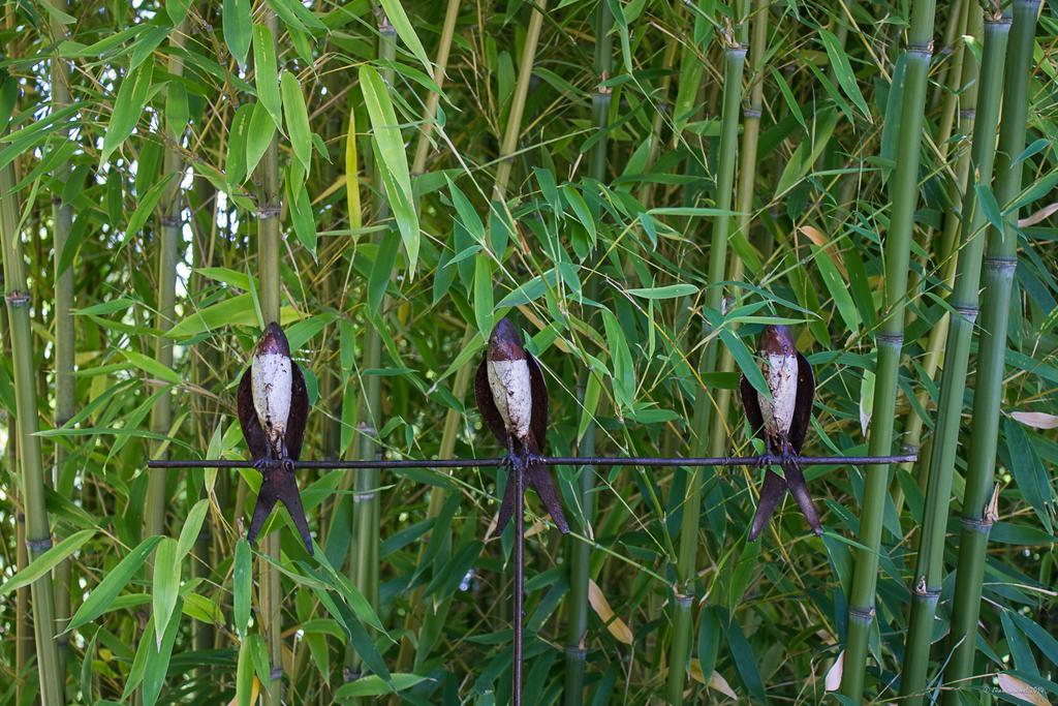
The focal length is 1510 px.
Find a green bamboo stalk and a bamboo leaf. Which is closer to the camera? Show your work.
Green bamboo stalk: at (371, 406), depth ≈ 147.2 cm
Bamboo leaf: at (392, 159), depth ≈ 116.3 cm
Comparison: 116.3 < 147.2
Closer to the camera: bamboo leaf
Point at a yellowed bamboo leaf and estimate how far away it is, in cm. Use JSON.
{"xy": [352, 175], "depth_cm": 138.5}
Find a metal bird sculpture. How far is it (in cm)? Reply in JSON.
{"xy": [274, 428], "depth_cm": 102.6}
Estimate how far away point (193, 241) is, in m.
1.80
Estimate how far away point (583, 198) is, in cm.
132.8
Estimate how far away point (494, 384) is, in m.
1.00
